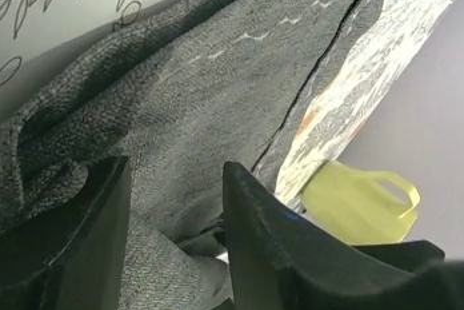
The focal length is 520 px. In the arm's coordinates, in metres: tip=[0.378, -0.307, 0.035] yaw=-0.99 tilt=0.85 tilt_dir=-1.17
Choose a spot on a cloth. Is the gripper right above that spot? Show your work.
Cloth: pixel (199, 87)
Going straight down, the gripper lands at: (145, 146)
Gap right in the picture ≈ 0.022 m
Gap up in the picture ≈ 0.008 m
Picture right, in the arm's axes = (cos(yaw), sin(yaw)) = (cos(-0.99), sin(-0.99)) = (0.549, -0.836)
Picture up, in the arm's axes = (-sin(yaw), cos(yaw)) = (0.836, 0.549)
Move = gap right · picture right + gap up · picture up = 0.022 · (0.549, -0.836) + 0.008 · (0.836, 0.549) = (0.019, -0.014) m
New position = tip + move = (0.378, -0.307) + (0.019, -0.014) = (0.397, -0.321) m
Distance to move = √(0.019² + (-0.014)²) = 0.024 m
Lined up (within 0.02 m)? 0.024 ≥ 0.02, so no
